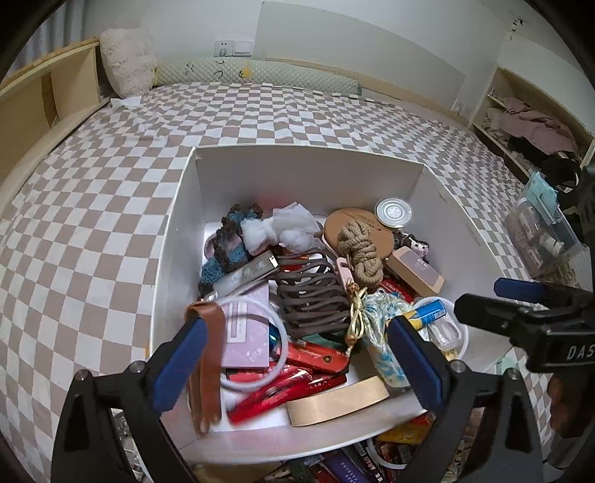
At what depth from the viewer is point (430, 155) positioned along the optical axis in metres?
0.576

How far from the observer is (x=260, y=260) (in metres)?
0.219

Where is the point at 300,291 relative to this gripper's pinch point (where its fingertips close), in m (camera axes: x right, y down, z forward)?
(0.005, -0.001, 0.078)

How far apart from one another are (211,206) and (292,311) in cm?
16.6

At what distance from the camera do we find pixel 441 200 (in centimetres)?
25.4

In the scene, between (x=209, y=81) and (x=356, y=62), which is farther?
(x=356, y=62)

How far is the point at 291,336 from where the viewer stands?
0.192 m

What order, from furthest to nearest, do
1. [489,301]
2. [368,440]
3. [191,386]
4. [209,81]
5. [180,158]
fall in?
[209,81] > [180,158] > [368,440] > [191,386] > [489,301]

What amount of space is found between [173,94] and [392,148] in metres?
0.734

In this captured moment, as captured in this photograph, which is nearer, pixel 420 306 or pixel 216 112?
pixel 420 306

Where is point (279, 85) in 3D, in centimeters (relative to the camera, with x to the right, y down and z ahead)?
(-6.3, -65.8, 71.0)

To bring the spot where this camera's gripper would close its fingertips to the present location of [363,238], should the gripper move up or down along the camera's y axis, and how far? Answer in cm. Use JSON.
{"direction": "up", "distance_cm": 5.2}

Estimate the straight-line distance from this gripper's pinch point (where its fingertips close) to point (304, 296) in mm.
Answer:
77

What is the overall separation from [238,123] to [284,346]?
1.653 ft

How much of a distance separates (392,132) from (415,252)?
533mm

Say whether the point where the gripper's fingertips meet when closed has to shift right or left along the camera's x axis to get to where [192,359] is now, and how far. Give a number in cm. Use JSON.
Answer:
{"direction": "left", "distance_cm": 4.7}

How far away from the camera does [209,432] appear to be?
0.147 metres

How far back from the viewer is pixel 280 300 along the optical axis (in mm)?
222

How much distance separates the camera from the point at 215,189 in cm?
25.1

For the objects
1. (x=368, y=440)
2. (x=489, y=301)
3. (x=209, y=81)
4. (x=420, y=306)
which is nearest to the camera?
(x=489, y=301)

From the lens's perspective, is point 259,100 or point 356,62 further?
point 356,62

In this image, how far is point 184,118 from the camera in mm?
468

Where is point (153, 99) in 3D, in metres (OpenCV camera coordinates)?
(-0.473, -0.517, 0.519)

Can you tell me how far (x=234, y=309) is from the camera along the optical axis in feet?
0.680

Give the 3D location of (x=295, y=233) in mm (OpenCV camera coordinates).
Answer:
(0, -21, 226)

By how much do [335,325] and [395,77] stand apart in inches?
49.61

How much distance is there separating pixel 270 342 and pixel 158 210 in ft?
0.818
